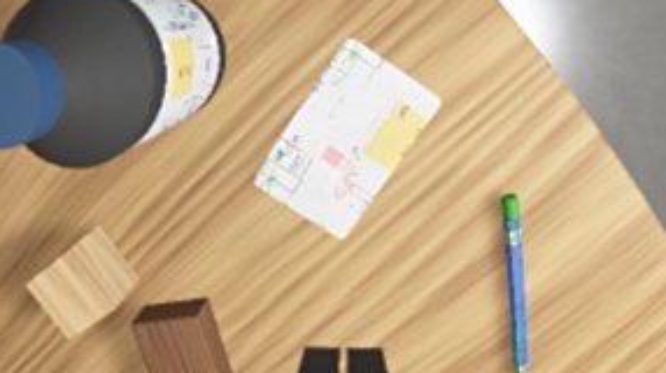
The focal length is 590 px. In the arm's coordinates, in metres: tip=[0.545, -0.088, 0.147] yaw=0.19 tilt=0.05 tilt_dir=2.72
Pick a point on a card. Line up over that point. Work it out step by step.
Card: at (345, 138)
Going straight down, the gripper lands at: (363, 146)
Error right in the picture ≈ -0.008 m
Error up in the picture ≈ 0.005 m
Picture right, in the arm's axes = (cos(yaw), sin(yaw)) = (cos(0.19), sin(0.19)) = (0.982, 0.189)
Picture up, in the arm's axes = (-sin(yaw), cos(yaw)) = (-0.189, 0.982)
Move = error right * picture right + error up * picture up = -0.008 * (0.982, 0.189) + 0.005 * (-0.189, 0.982) = (-0.009, 0.003) m
New position = tip + move = (0.545, -0.088) + (-0.009, 0.003) = (0.536, -0.085) m
Distance to move = sqrt((-0.009)^2 + 0.003^2) = 0.009 m
Lined up to begin with (within 0.02 m)? 0.009 < 0.02, so yes
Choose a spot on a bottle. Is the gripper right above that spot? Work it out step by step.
Bottle: at (91, 73)
Going straight down, the gripper lands at: (363, 146)
Error right in the picture ≈ -0.080 m
Error up in the picture ≈ 0.047 m
Picture right, in the arm's axes = (cos(yaw), sin(yaw)) = (cos(0.19), sin(0.19)) = (0.982, 0.189)
Picture up, in the arm's axes = (-sin(yaw), cos(yaw)) = (-0.189, 0.982)
Move = error right * picture right + error up * picture up = -0.080 * (0.982, 0.189) + 0.047 * (-0.189, 0.982) = (-0.087, 0.031) m
New position = tip + move = (0.545, -0.088) + (-0.087, 0.031) = (0.458, -0.057) m
Distance to move = sqrt((-0.087)^2 + 0.031^2) = 0.092 m
Lined up (within 0.02 m)? 0.092 >= 0.02, so no
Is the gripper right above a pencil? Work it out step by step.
Pencil: at (515, 285)
Going straight down, the gripper lands at: (363, 146)
Error right in the picture ≈ 0.081 m
Error up in the picture ≈ -0.068 m
Picture right, in the arm's axes = (cos(yaw), sin(yaw)) = (cos(0.19), sin(0.19)) = (0.982, 0.189)
Picture up, in the arm's axes = (-sin(yaw), cos(yaw)) = (-0.189, 0.982)
Move = error right * picture right + error up * picture up = 0.081 * (0.982, 0.189) + (-0.068) * (-0.189, 0.982) = (0.092, -0.051) m
New position = tip + move = (0.545, -0.088) + (0.092, -0.051) = (0.637, -0.139) m
Distance to move = sqrt(0.092^2 + (-0.051)^2) = 0.105 m
Lined up (within 0.02 m)? 0.105 >= 0.02, so no
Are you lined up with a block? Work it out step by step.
Block: at (185, 357)
Going straight down, the gripper lands at: (363, 146)
Error right in the picture ≈ -0.091 m
Error up in the picture ≈ -0.110 m
Picture right, in the arm's axes = (cos(yaw), sin(yaw)) = (cos(0.19), sin(0.19)) = (0.982, 0.189)
Picture up, in the arm's axes = (-sin(yaw), cos(yaw)) = (-0.189, 0.982)
Move = error right * picture right + error up * picture up = -0.091 * (0.982, 0.189) + (-0.110) * (-0.189, 0.982) = (-0.069, -0.125) m
New position = tip + move = (0.545, -0.088) + (-0.069, -0.125) = (0.476, -0.213) m
Distance to move = sqrt((-0.069)^2 + (-0.125)^2) = 0.143 m
Lined up (within 0.02 m)? 0.143 >= 0.02, so no
